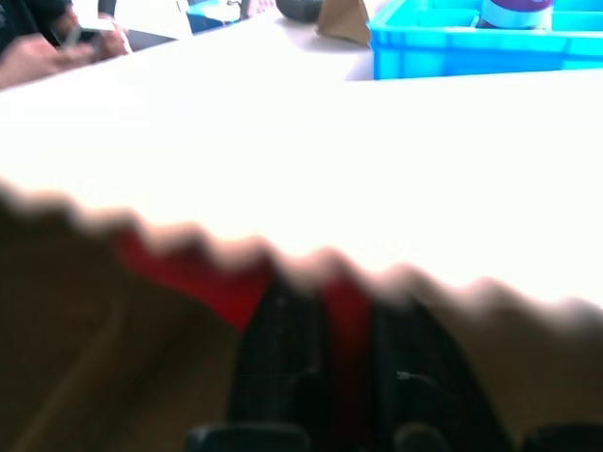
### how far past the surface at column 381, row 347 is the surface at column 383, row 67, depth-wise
Around 10.8 inches

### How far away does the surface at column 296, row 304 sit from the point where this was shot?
Around 2.9 inches

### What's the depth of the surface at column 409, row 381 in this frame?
Around 2.6 inches

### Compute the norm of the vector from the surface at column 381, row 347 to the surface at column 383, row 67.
Around 12.9 inches

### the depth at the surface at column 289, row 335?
Around 2.7 inches

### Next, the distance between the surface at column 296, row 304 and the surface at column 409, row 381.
Around 1.0 inches

